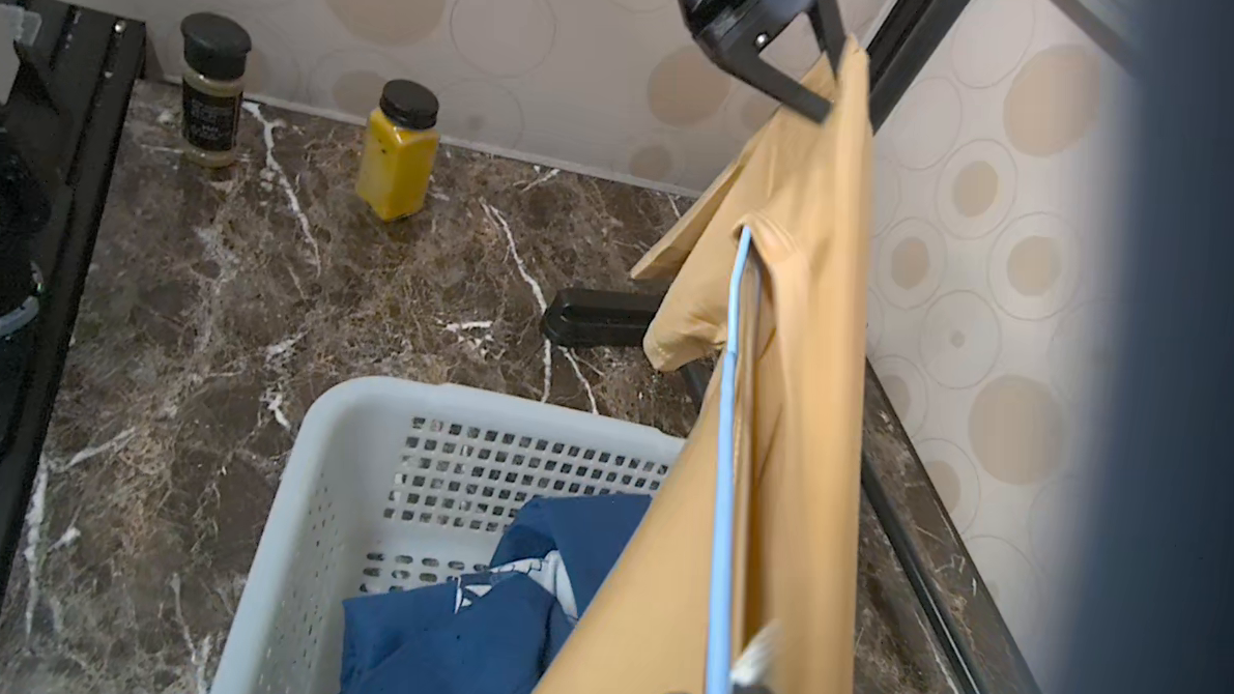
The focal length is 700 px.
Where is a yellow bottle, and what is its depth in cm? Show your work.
Pixel: (397, 162)
Opposite edges: (384, 218), (414, 83)
Span in pixels = √((414 − 384)² + (218 − 83)²) = 138 px
Actual span ≈ 11.0 cm
Depth = focal length × actual span ÷ span in pixels = 700 × 11.0 ÷ 138 = 55.8 cm
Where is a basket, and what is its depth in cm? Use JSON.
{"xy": [418, 464], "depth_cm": 41.1}
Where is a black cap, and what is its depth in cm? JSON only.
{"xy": [217, 40], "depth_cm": 48.4}
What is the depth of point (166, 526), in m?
0.383
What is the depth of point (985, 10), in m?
0.774
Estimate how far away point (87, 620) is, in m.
0.343
